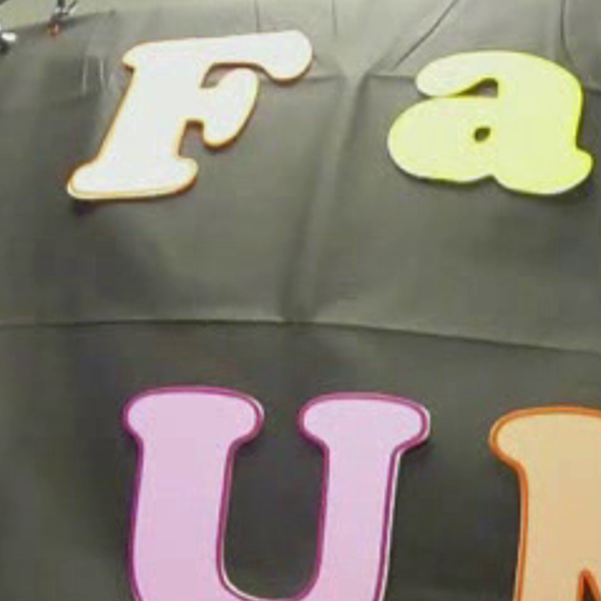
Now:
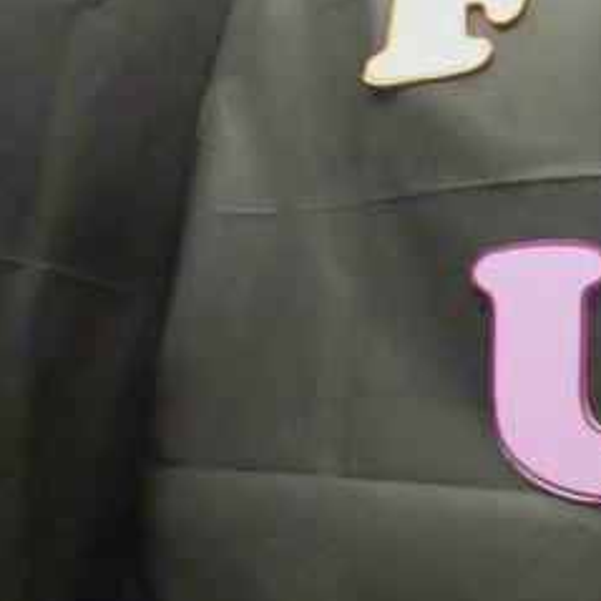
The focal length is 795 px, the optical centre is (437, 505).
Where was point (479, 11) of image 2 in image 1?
[196, 129]
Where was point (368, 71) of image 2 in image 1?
[72, 182]
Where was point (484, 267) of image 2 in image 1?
[138, 409]
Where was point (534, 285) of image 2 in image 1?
[184, 433]
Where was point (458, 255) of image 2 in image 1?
[117, 392]
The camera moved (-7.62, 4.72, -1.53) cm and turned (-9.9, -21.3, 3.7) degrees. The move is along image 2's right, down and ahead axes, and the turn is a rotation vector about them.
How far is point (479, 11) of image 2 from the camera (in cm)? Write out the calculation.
Same point in image 1: (196, 129)
Lens distortion: too large to triangulate
Depth ≈ 85.6 cm
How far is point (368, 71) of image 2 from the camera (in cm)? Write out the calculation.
Same point in image 1: (72, 182)
Lens distortion: too large to triangulate
Depth ≈ 92.1 cm
